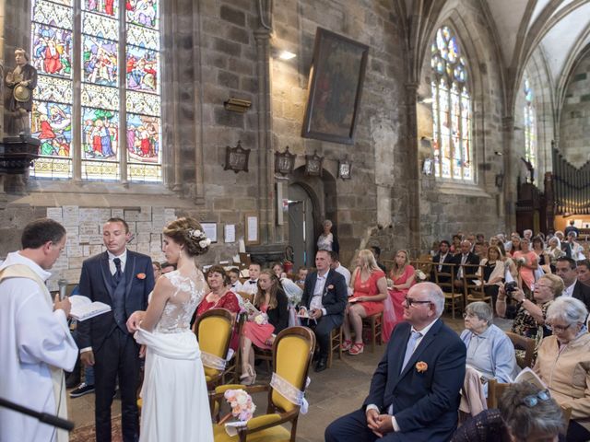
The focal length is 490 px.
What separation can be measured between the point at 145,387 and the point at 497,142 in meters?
16.1

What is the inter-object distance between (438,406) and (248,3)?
8240mm

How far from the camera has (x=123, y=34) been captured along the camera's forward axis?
7836mm

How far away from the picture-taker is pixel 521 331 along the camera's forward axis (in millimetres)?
4320

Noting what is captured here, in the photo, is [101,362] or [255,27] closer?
[101,362]

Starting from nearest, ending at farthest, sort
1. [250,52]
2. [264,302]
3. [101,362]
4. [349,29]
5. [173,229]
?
[173,229], [101,362], [264,302], [250,52], [349,29]

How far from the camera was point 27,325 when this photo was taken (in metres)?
2.23

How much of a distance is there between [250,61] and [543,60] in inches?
597

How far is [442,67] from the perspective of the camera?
14.6 m

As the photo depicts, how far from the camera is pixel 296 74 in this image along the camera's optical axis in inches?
394

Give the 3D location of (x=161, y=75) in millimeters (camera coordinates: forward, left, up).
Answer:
(8258, 2248, 2450)

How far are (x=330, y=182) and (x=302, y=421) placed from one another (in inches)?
289

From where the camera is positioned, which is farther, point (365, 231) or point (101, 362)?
point (365, 231)

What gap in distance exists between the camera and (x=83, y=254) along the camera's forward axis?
6.95 meters

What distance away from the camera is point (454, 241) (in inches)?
425

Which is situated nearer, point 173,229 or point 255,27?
point 173,229

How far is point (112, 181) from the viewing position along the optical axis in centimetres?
761

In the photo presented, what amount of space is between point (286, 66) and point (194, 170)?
10.3ft

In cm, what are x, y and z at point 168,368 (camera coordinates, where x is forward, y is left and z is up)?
(271, 70, -82)

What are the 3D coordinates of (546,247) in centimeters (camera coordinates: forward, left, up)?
(1057, -543, -57)

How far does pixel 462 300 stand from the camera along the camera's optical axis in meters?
8.48

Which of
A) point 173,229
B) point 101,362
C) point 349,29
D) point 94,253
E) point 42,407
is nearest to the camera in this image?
point 42,407

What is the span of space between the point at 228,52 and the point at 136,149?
239cm
